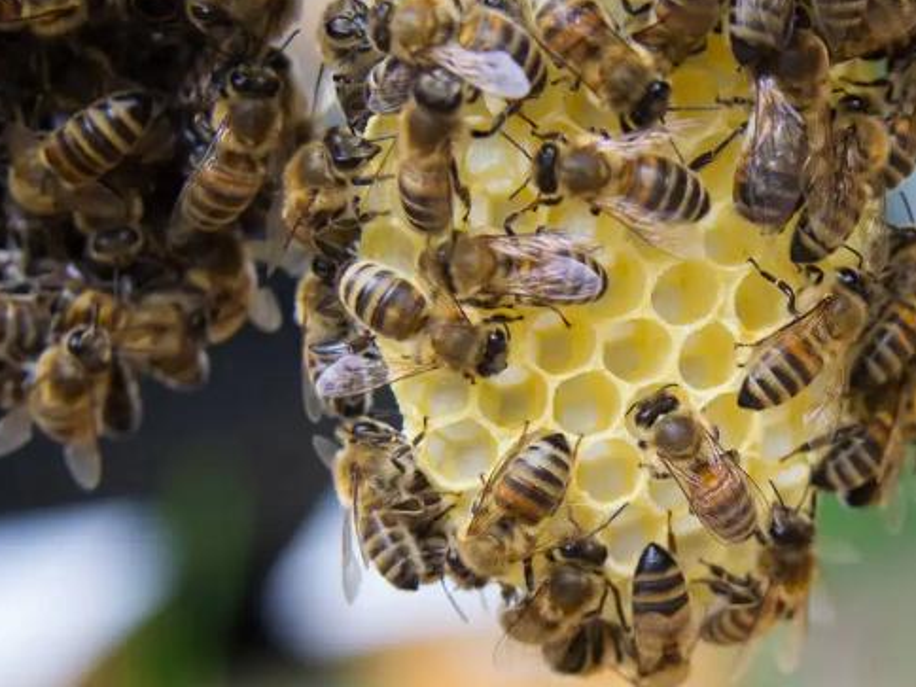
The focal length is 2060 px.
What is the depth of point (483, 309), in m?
0.143
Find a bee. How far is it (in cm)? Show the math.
Location: (786, 135)
Endpoints: (761, 228), (810, 33)
Span in pixels = √((810 − 761)² + (228 − 33)²) = 201 px
Physical span ≈ 1.3 cm
Distance from the camera = focal length × physical span ÷ span in pixels = 2060 × 1.3 ÷ 201 = 13.3 cm
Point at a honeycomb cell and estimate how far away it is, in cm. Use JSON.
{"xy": [587, 404], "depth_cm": 14.9}
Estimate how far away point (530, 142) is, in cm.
14.2
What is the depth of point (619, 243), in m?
0.143
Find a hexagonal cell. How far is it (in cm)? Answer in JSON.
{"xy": [460, 453], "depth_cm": 14.9}
